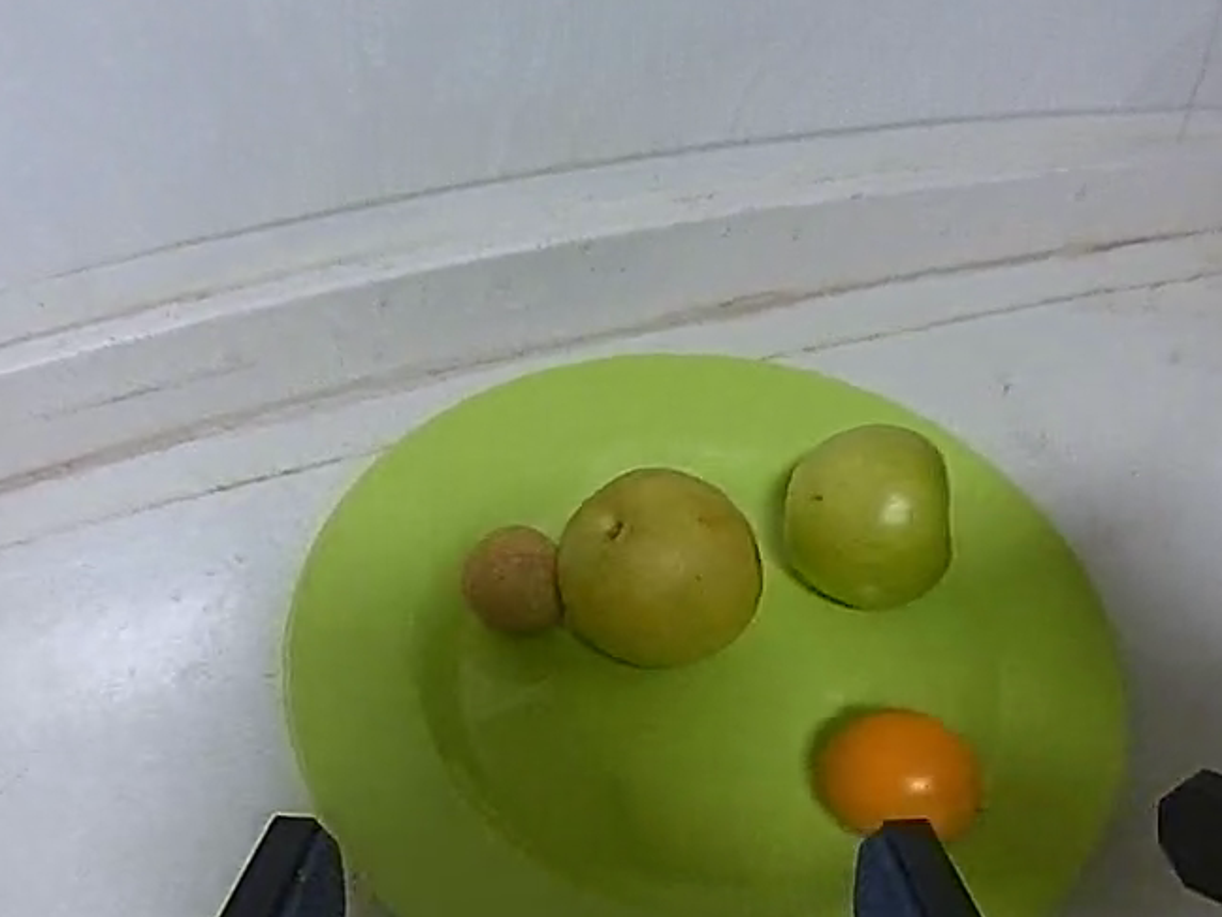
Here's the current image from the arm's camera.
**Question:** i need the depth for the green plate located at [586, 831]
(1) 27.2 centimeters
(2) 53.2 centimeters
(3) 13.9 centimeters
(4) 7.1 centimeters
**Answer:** (1) 27.2 centimeters

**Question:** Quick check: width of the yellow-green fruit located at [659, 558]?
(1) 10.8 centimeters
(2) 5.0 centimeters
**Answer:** (2) 5.0 centimeters

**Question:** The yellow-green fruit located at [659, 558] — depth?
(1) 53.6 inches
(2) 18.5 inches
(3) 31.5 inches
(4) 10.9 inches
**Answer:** (4) 10.9 inches

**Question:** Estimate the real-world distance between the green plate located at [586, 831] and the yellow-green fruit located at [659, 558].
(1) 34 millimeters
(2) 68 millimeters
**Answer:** (2) 68 millimeters

